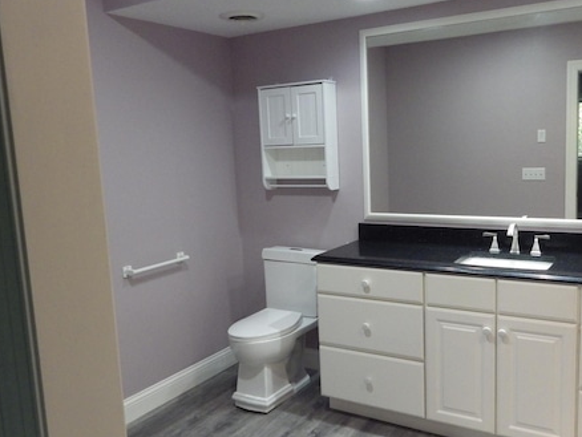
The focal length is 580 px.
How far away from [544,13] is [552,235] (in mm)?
1033

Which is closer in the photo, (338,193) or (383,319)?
(383,319)

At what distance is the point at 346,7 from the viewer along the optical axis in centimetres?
289

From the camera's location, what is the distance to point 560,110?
2.70m

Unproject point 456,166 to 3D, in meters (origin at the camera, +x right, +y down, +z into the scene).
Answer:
(0.87, -0.27, 3.01)

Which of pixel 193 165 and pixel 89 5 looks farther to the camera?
pixel 193 165

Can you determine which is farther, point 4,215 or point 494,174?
point 494,174

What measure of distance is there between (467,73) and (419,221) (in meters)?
0.80

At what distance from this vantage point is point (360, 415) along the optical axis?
2.95m

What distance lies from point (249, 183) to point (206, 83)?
0.66m

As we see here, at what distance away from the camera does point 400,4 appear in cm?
289

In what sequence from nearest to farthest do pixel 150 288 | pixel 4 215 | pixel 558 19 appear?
pixel 4 215
pixel 558 19
pixel 150 288

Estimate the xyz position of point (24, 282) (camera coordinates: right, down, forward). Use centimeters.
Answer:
(-32, 8, 71)

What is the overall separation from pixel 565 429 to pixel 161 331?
206cm

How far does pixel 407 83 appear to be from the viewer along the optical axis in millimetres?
3104

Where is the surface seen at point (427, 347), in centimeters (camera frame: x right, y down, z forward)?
(62, 59, 262)

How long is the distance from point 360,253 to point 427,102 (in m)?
0.88

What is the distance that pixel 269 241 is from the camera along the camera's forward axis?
12.0ft

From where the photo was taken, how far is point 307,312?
132 inches

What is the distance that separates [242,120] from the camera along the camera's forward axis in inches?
143

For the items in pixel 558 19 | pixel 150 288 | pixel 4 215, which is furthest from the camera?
pixel 150 288

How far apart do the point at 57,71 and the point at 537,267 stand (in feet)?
7.44

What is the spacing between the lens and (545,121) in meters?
2.74
